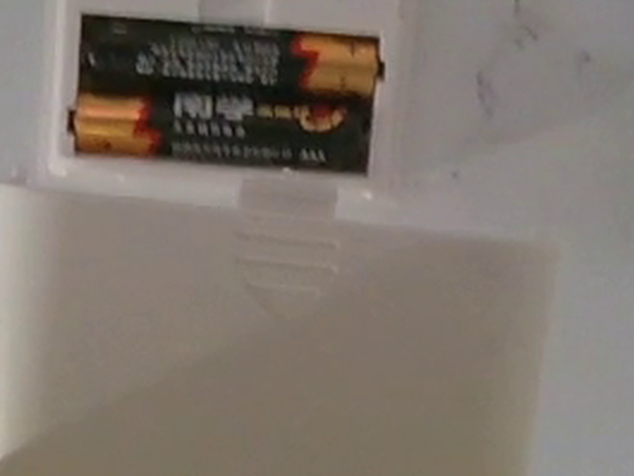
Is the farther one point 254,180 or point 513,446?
point 254,180

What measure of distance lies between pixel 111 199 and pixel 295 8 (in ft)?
0.188

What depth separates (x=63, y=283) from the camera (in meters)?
0.092

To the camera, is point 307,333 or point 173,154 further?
point 173,154

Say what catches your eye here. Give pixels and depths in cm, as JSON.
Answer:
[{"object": "white battery cover", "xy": [257, 403], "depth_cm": 9.5}]

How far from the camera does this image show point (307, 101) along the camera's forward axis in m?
0.140

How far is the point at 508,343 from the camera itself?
0.097m

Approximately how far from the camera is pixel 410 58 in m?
0.148

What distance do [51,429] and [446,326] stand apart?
41 mm

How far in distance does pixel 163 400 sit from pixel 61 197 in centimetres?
2.3

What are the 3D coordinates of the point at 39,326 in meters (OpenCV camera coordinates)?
(-0.028, 0.009, 0.092)

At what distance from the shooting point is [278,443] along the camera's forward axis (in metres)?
0.095

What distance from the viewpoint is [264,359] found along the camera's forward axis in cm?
9.4

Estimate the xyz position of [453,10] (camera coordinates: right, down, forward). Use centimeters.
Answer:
(2.2, -3.7, 15.4)

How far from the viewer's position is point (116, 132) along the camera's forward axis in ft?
0.453

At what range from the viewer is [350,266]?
95 mm

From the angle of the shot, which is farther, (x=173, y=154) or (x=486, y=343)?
(x=173, y=154)
